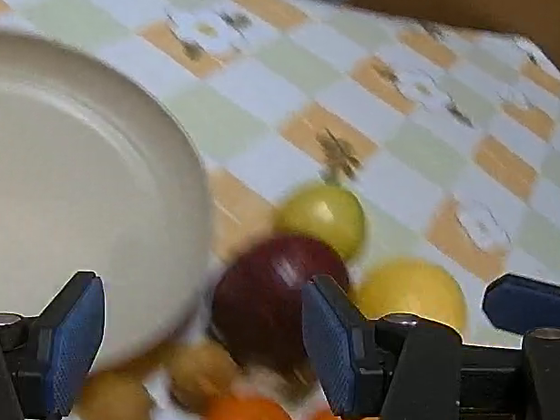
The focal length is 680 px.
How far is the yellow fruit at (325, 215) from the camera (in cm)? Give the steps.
Actual size ≈ 4.0 cm
Endpoints: (286, 198), (365, 233)
Size in the image = √((365 − 286)² + (233 − 198)²) = 86 px
Depth = focal length × actual size ÷ size in the image = 680 × 4.0 ÷ 86 = 31.6 cm
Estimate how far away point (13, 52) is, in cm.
33.4
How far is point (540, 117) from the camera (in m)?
0.549
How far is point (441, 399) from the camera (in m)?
0.079
